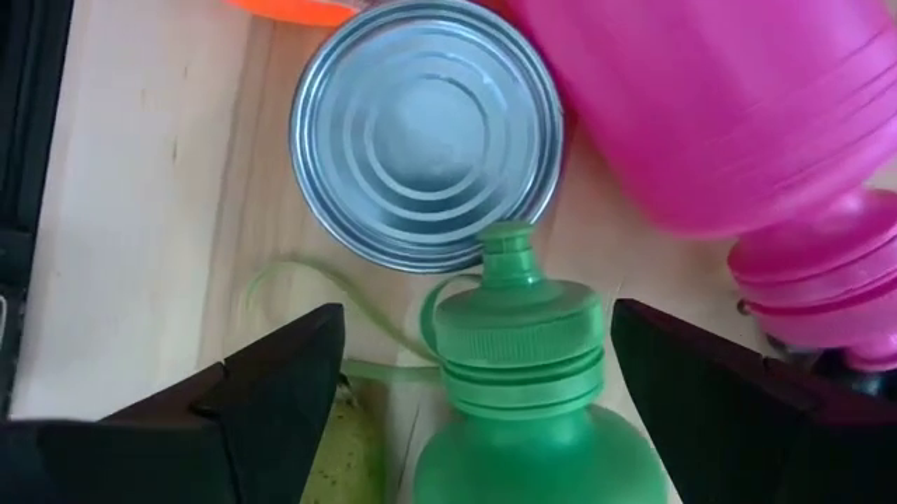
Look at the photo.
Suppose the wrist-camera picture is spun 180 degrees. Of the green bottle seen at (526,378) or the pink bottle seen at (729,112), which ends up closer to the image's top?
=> the green bottle
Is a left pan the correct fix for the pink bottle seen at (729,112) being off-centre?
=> no
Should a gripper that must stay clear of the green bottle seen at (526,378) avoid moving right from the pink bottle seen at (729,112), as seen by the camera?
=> no
